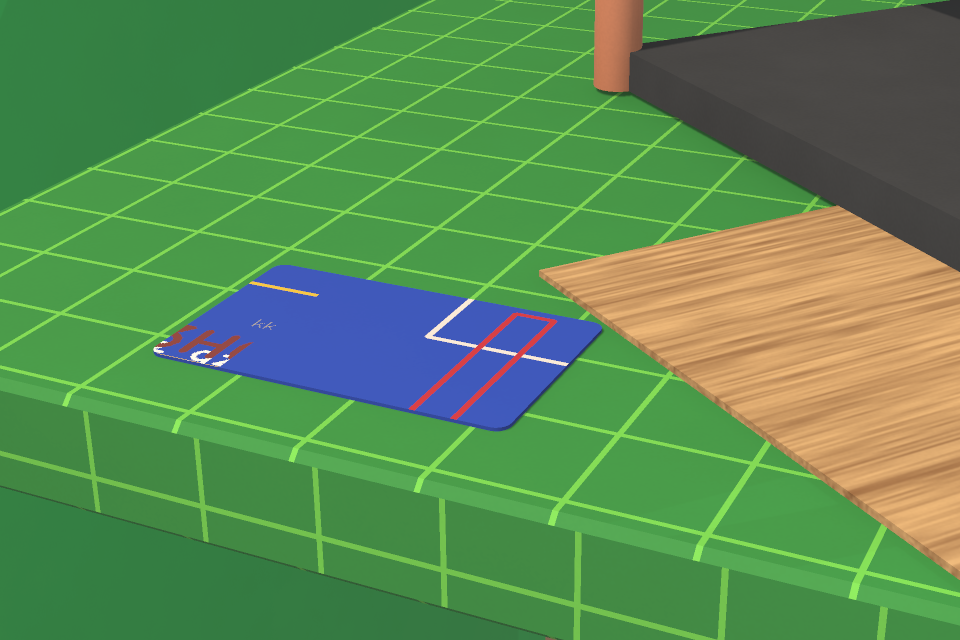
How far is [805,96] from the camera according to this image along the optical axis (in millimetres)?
478

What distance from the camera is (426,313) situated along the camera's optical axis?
378 millimetres

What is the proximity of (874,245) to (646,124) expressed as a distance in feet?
0.367

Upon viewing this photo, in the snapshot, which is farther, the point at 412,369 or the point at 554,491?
the point at 412,369

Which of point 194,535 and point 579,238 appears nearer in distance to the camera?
point 194,535

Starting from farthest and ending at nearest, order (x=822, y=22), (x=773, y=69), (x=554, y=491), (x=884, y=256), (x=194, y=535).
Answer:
(x=822, y=22), (x=773, y=69), (x=884, y=256), (x=194, y=535), (x=554, y=491)

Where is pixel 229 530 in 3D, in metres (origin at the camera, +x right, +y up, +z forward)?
(-0.051, -0.043, 0.337)

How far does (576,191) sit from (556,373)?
0.111 metres

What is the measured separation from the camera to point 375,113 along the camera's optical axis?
51.5 cm

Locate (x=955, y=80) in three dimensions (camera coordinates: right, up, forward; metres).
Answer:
(0.141, 0.071, 0.490)

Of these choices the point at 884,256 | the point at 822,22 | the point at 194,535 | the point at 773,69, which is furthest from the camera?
the point at 822,22

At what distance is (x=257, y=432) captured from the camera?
32.9cm

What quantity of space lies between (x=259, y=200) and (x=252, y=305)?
0.071 m

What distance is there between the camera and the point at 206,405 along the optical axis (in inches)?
13.39

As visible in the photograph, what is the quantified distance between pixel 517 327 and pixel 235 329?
6.3cm

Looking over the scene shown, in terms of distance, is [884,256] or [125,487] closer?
[125,487]

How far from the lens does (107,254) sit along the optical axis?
414 millimetres

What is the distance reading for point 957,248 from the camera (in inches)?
15.45

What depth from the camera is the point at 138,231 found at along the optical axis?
42.8cm

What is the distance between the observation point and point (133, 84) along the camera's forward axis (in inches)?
27.28

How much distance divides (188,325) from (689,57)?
0.691 ft

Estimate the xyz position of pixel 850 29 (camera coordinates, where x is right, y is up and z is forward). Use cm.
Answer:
(12.2, 9.5, 54.3)

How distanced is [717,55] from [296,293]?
19.0cm
